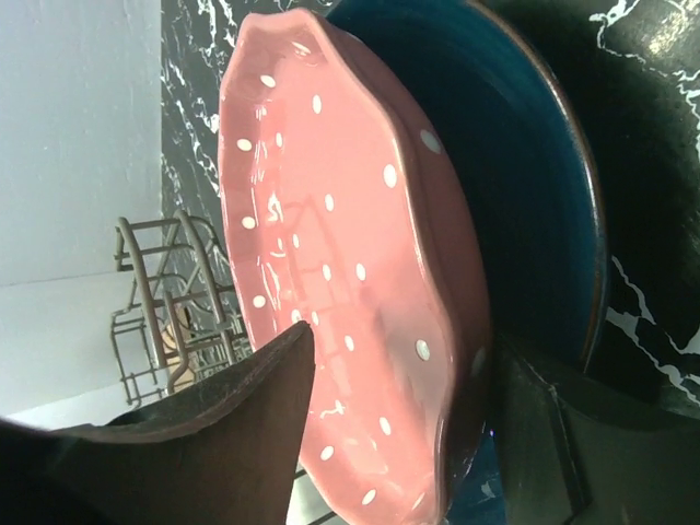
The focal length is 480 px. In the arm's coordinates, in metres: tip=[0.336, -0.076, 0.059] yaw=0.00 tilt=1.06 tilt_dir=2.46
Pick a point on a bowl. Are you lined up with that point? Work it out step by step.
Bowl: pixel (353, 251)
Where the gripper would land if lowered vertically: (391, 320)
Error right in the picture ≈ -0.023 m
Error up in the picture ≈ 0.018 m
Picture right, in the arm's axes = (cos(yaw), sin(yaw)) = (cos(0.00), sin(0.00)) = (1.000, 0.000)
Picture up, in the arm's axes = (-sin(yaw), cos(yaw)) = (0.000, 1.000)
Move = error right · picture right + error up · picture up = -0.023 · (1.000, 0.000) + 0.018 · (0.000, 1.000) = (-0.023, 0.018) m
Target = tip + move = (0.336, -0.076) + (-0.023, 0.018) = (0.313, -0.058) m
Distance to move = √((-0.023)² + 0.018²) = 0.029 m
Lined up (within 0.02 m)? 0.029 ≥ 0.02, so no
